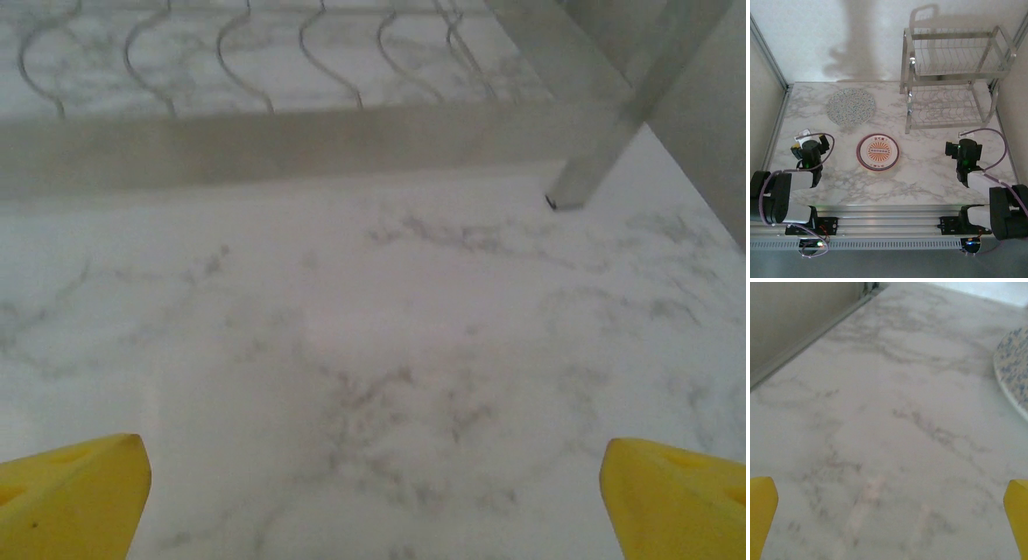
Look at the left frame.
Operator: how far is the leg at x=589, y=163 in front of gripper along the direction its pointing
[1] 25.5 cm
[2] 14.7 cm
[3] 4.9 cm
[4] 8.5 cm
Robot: [2]
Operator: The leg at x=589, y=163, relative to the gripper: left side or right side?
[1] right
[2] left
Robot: [1]
